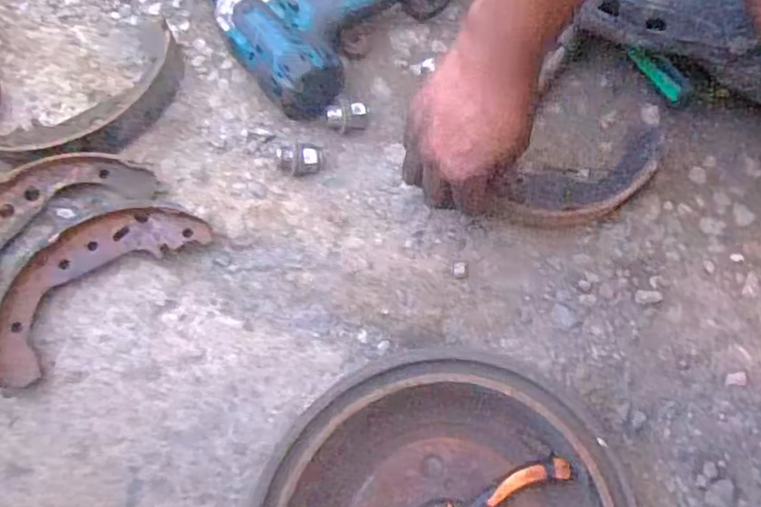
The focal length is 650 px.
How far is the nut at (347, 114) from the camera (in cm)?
55.5
